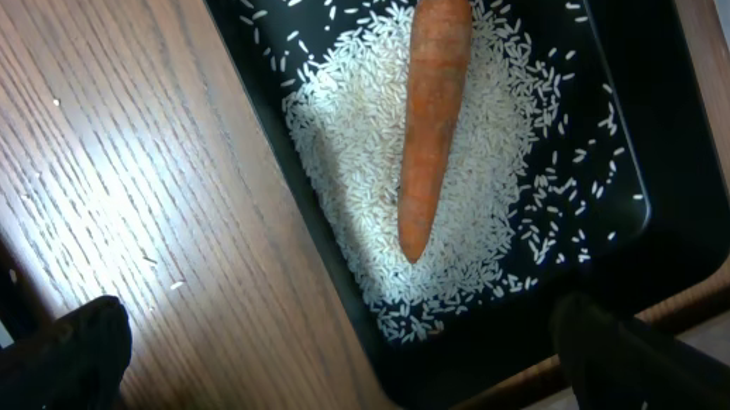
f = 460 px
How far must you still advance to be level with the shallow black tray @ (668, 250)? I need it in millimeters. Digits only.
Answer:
125
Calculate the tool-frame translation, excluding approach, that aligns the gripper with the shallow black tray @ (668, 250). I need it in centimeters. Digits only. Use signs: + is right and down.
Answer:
17.6, 7.9
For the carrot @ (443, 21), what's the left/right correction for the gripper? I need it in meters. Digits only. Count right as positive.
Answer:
0.046
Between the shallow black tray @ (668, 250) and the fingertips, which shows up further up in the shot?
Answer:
the shallow black tray @ (668, 250)
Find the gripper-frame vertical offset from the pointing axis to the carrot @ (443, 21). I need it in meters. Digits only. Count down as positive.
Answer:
-0.037
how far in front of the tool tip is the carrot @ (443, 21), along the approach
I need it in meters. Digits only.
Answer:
0.136
